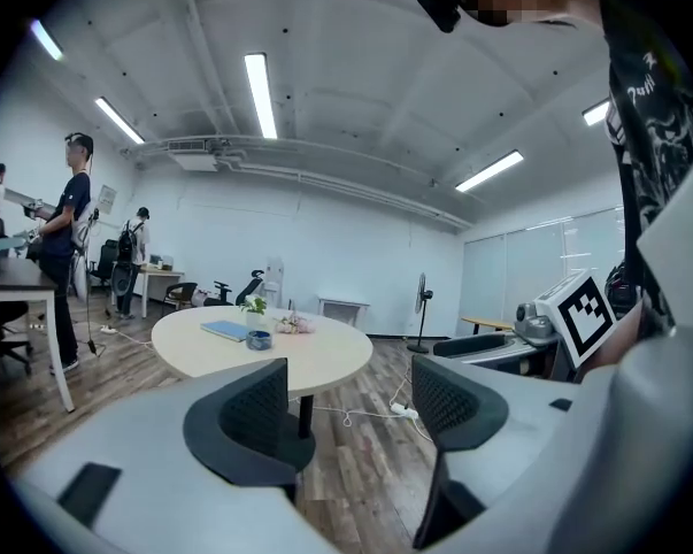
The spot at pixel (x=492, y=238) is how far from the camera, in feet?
10.0 ft.
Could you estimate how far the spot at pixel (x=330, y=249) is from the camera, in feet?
11.3 ft.
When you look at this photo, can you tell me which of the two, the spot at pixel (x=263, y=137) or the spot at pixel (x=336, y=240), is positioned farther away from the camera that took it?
The spot at pixel (x=336, y=240).
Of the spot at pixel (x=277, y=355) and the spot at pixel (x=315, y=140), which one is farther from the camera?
The spot at pixel (x=315, y=140).
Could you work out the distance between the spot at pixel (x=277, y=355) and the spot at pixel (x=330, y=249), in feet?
9.9 ft.
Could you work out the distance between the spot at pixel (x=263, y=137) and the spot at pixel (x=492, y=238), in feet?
15.3 ft.
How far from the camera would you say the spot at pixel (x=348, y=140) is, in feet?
9.8 ft.
